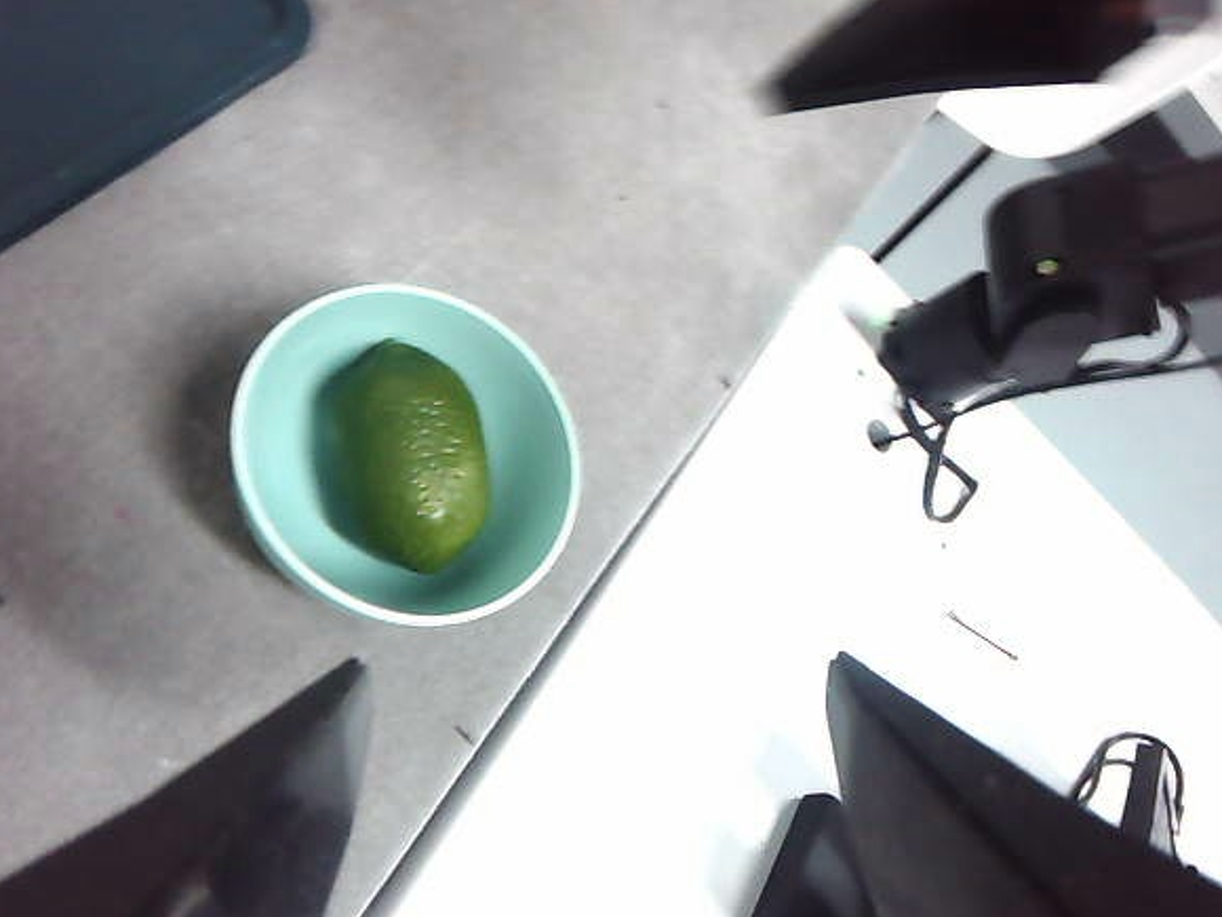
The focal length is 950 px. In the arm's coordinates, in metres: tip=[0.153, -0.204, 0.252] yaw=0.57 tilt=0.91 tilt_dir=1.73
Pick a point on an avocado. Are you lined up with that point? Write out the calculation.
Avocado: at (403, 456)
Going straight down, the gripper lands at: (271, 826)
Gap right in the picture ≈ 0.017 m
Gap up in the picture ≈ 0.114 m
Picture right, in the arm's axes = (cos(yaw), sin(yaw)) = (cos(0.57), sin(0.57)) = (0.842, 0.540)
Picture up, in the arm's axes = (-sin(yaw), cos(yaw)) = (-0.540, 0.842)
Move = gap right × picture right + gap up × picture up = 0.017 × (0.842, 0.540) + 0.114 × (-0.540, 0.842) = (-0.047, 0.105) m
Goal = tip + move = (0.153, -0.204) + (-0.047, 0.105) = (0.106, -0.099) m
Length of the move = √((-0.047)² + 0.105²) = 0.115 m
Lined up (within 0.02 m)? 0.115 ≥ 0.02, so no
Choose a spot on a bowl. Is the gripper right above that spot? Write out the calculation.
Bowl: at (255, 399)
Going straight down, the gripper lands at: (271, 826)
Gap right in the picture ≈ -0.032 m
Gap up in the picture ≈ 0.126 m
Picture right, in the arm's axes = (cos(yaw), sin(yaw)) = (cos(0.57), sin(0.57)) = (0.842, 0.540)
Picture up, in the arm's axes = (-sin(yaw), cos(yaw)) = (-0.540, 0.842)
Move = gap right × picture right + gap up × picture up = -0.032 × (0.842, 0.540) + 0.126 × (-0.540, 0.842) = (-0.095, 0.089) m
Goal = tip + move = (0.153, -0.204) + (-0.095, 0.089) = (0.058, -0.115) m
Length of the move = √((-0.095)² + 0.089²) = 0.130 m
Lined up (within 0.02 m)? 0.130 ≥ 0.02, so no
